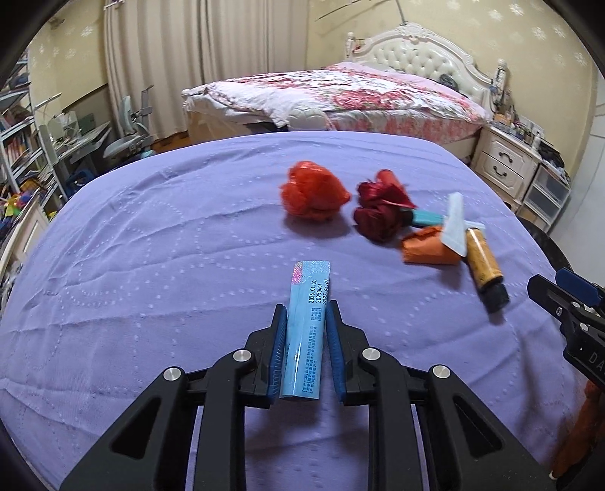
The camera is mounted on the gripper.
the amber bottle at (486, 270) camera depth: 14 centimetres
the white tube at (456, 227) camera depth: 16 centimetres
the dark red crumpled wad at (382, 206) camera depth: 17 centimetres
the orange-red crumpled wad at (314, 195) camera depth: 18 centimetres
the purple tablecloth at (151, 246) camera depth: 18 centimetres
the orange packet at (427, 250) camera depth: 16 centimetres
